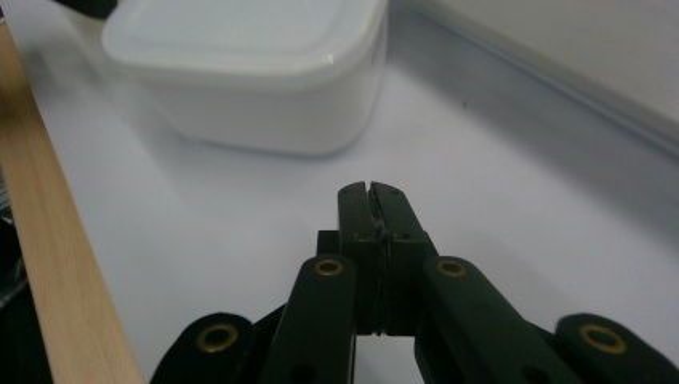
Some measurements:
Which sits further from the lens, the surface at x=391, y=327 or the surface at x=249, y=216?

the surface at x=249, y=216

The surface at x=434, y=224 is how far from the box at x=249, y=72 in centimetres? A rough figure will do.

10 cm

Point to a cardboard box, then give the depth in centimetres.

can't see any cardboard box

